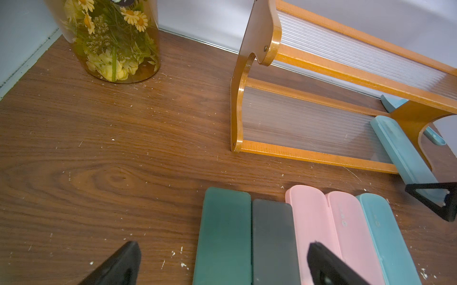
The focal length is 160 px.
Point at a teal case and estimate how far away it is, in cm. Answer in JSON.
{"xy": [222, 260], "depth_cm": 20.6}
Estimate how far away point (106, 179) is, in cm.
23.0
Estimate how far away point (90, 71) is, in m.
0.293
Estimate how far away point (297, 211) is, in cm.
26.5
